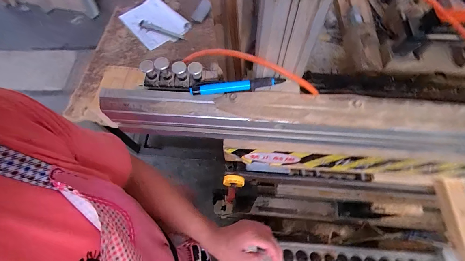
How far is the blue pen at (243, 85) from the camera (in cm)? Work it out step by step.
Opposite edges: (189, 91), (285, 81)
Real size across the line of sight ~ 12.7 cm
Apparent size = sqrt((285 - 189)**2 + (91 - 81)**2) = 97 px
Focal length ~ 230 px
Depth = focal length * real size / apparent size = 230 * 12.7 / 97 = 30.1 cm
